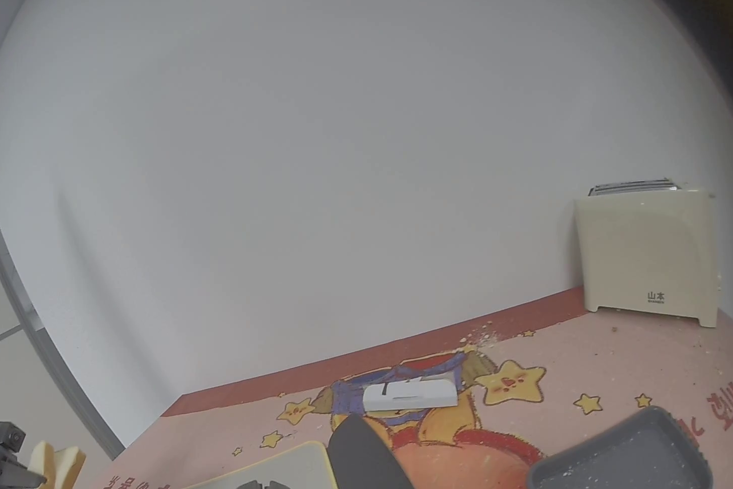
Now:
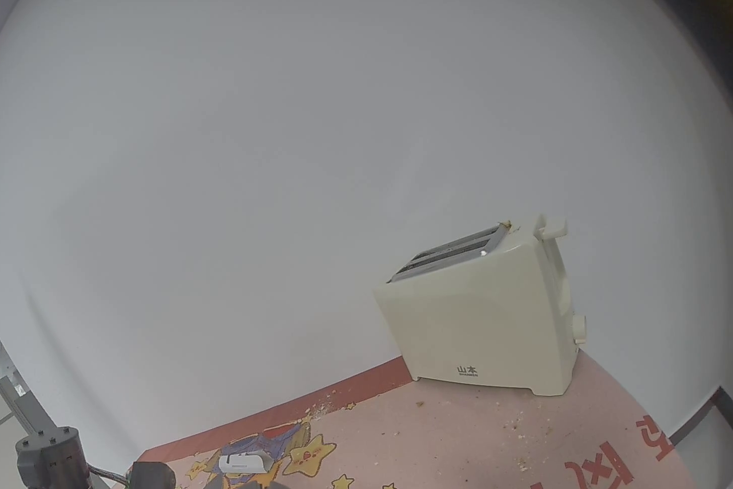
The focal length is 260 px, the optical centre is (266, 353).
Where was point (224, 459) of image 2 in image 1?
[376, 389]
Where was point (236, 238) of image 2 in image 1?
[400, 118]
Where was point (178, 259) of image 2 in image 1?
[310, 133]
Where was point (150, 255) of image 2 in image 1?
[264, 128]
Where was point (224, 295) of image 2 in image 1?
[368, 184]
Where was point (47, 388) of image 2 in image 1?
[66, 318]
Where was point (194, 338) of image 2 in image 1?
[306, 240]
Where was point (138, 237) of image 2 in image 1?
[251, 106]
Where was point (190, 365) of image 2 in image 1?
[289, 278]
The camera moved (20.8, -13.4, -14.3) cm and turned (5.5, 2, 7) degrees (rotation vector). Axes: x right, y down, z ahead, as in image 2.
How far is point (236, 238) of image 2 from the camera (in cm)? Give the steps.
Match in image 1: (400, 118)
Lens distortion: too large to triangulate
Estimated depth ≈ 47.0 cm
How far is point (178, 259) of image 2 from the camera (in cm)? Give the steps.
Match in image 1: (310, 133)
Lens distortion: too large to triangulate
Estimated depth ≈ 53.3 cm
